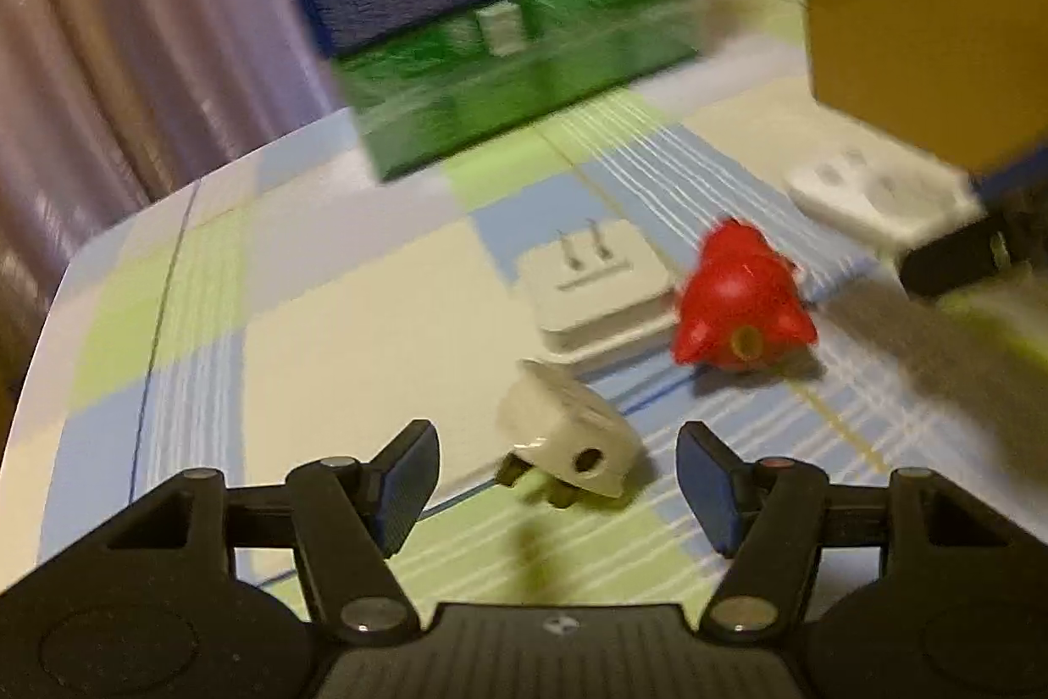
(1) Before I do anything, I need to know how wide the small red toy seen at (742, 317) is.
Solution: Looks like 4.3 cm.
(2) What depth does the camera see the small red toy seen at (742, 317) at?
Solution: Depth: 21.0 cm.
